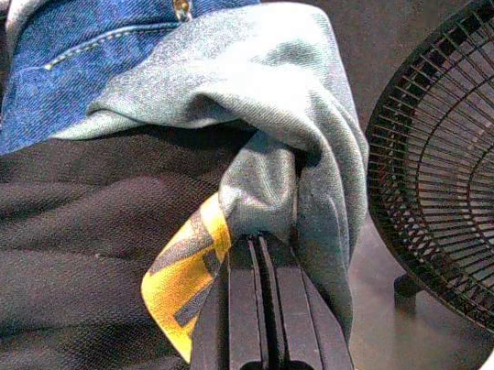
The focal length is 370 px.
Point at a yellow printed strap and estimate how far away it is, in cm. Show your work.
Position in the image: (176, 285)
Edges: (162, 329), (210, 196)
Size in pixels = sqrt((210 - 162)^2 + (329 - 196)^2) = 141 px
Physical size: about 4.0 cm
Distance from the camera = focal length * physical size / size in pixels = 370 * 4.0 / 141 = 10.5 cm
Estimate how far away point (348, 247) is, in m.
0.116
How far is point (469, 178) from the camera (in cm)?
31.9
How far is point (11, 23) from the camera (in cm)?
16.3
